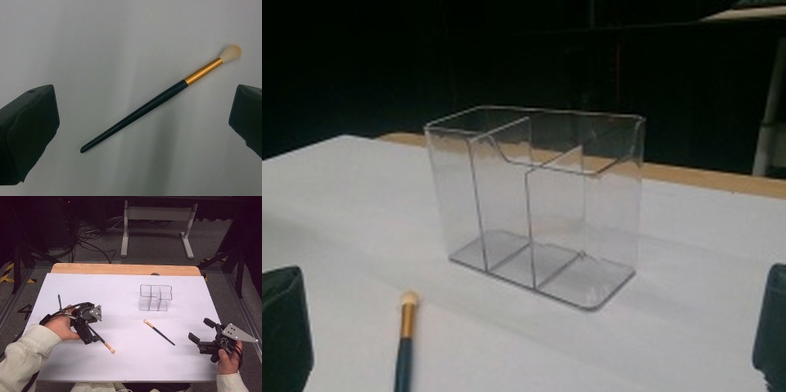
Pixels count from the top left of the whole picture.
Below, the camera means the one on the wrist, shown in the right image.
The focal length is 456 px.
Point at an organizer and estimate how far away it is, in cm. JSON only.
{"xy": [538, 196], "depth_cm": 25.4}
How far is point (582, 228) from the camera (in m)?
0.24
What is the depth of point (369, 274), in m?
0.34
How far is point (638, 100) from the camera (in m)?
1.84
